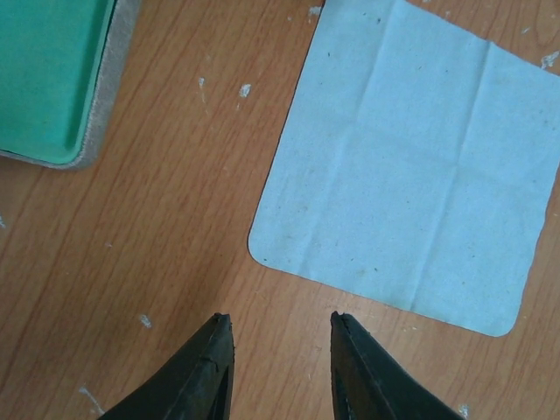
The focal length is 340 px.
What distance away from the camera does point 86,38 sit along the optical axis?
0.432 feet

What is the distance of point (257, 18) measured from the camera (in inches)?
5.69

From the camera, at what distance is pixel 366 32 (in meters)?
0.15

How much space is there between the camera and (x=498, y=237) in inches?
6.54

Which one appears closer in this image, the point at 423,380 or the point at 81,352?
the point at 81,352

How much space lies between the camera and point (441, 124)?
16.0 cm

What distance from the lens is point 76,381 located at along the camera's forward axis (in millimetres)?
133

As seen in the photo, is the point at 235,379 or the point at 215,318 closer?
the point at 215,318

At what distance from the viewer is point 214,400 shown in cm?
8.2

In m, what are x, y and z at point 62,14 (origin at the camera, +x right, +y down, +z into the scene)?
(-0.082, -0.075, 0.130)

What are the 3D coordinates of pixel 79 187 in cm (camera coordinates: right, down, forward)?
(-7.7, -0.9, 13.3)

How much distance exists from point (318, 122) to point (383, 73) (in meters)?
0.04

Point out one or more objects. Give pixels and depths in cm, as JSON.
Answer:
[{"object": "case", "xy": [44, 79], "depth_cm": 12.9}]

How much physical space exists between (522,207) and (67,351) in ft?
0.70

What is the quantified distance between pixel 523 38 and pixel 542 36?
11 mm

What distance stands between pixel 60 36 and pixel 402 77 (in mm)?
143

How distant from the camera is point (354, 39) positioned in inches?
6.00

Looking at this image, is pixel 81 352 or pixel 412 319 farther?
pixel 412 319
